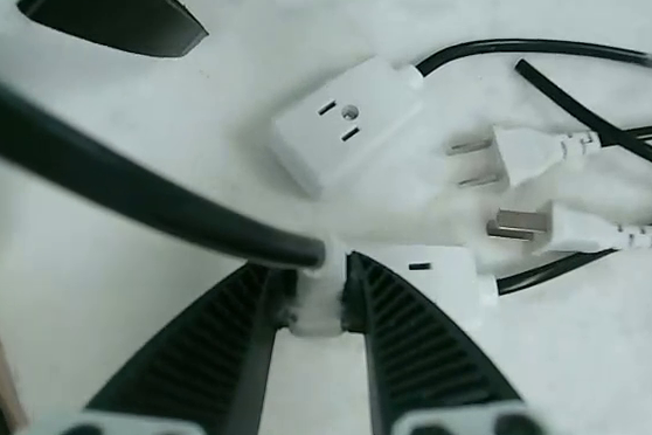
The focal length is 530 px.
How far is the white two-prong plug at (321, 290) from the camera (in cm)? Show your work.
Real size: about 1.1 cm
Opposite edges: (295, 289), (342, 291)
Apparent size = sqrt((342 - 295)^2 + (291 - 289)^2) = 47 px
Depth = focal length * real size / apparent size = 530 * 1.1 / 47 = 12.4 cm
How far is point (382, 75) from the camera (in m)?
0.181
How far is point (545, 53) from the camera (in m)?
0.212
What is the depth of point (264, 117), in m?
0.201
